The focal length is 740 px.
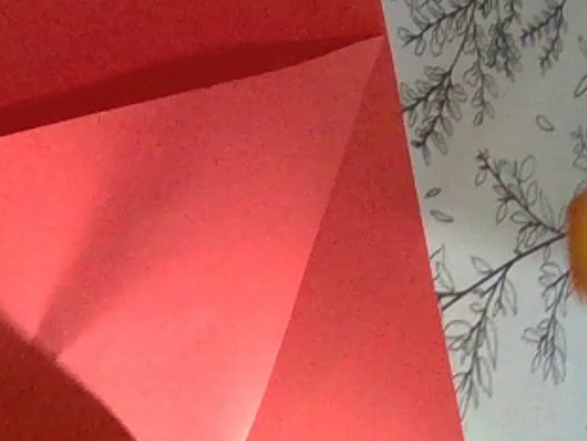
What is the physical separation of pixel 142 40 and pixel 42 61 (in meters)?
0.015

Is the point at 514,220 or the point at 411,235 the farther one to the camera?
the point at 514,220

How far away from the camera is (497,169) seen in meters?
0.145

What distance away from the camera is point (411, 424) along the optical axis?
0.395 ft

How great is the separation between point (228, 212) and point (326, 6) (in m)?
0.039

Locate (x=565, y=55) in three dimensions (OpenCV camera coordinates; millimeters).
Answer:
(55, -34, 163)

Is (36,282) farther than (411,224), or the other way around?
(411,224)

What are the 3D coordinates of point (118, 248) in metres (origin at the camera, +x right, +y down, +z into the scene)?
(-0.022, 0.003, 0.090)

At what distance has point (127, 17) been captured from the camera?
0.096 meters

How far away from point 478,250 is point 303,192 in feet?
0.142

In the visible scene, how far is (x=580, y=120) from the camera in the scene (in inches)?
6.48

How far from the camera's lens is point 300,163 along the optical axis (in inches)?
4.35

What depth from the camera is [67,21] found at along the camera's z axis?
0.090 m

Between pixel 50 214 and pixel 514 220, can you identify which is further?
pixel 514 220

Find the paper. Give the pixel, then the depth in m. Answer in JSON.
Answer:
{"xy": [42, 72], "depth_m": 0.087}

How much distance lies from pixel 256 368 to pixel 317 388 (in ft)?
0.038

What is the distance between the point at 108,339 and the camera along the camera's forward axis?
0.088 metres

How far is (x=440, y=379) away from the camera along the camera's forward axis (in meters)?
0.126
